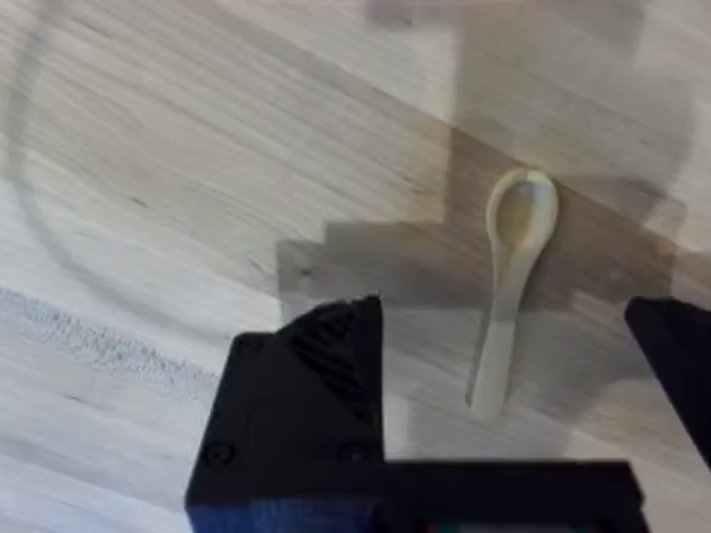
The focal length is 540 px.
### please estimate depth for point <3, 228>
Roughly 21.5 cm.

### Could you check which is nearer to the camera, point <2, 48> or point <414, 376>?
Point <2, 48>.

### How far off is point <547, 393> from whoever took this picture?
Roughly 22.9 cm.

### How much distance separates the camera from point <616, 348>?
Roughly 21.7 cm.

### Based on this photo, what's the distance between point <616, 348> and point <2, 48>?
Roughly 25.2 cm.

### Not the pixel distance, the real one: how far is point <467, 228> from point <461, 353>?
Roughly 5.5 cm.

